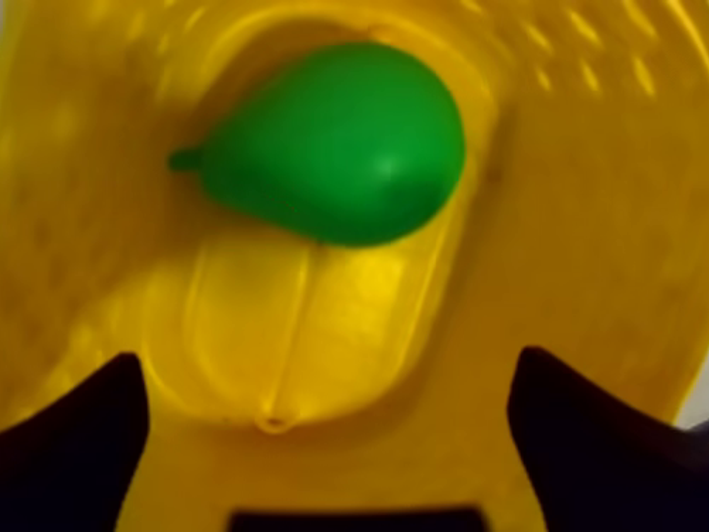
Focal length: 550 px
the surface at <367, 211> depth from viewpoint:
16 centimeters
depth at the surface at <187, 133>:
18 centimeters
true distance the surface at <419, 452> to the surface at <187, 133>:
15 centimeters
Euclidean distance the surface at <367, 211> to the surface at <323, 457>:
12 centimeters
